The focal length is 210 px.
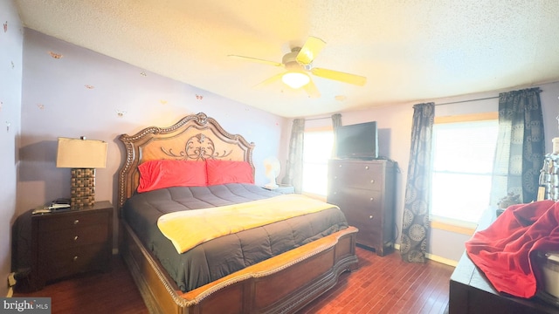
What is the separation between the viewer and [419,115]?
2947 millimetres

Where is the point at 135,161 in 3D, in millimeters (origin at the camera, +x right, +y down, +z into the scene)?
(-1810, 61, 2635)

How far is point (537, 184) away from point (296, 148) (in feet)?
10.8

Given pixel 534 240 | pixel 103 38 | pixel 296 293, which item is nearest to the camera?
pixel 534 240

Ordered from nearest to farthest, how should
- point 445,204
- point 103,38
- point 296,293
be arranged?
point 296,293
point 103,38
point 445,204

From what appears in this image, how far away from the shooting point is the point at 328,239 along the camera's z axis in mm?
2078

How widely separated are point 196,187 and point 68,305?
150cm

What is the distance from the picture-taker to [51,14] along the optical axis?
1.79 m

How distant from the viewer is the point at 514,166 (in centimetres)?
231

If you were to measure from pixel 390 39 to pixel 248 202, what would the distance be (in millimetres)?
2019

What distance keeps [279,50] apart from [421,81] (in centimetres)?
169

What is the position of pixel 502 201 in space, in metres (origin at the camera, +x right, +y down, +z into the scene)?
(2.21, 0.45, 2.07)

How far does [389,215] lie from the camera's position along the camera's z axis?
10.1ft

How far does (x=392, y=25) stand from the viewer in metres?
1.52

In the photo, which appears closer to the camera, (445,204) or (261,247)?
(261,247)

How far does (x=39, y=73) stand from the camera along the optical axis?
2.10 meters

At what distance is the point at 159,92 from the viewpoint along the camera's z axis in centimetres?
288

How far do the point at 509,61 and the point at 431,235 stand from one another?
2195 mm

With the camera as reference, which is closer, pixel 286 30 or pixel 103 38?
pixel 286 30

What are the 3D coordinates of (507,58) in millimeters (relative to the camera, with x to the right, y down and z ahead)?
(1980, -855, 1819)

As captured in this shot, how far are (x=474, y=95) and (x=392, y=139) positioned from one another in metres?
1.07

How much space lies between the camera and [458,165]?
281 cm

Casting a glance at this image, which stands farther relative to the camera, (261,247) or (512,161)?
(512,161)
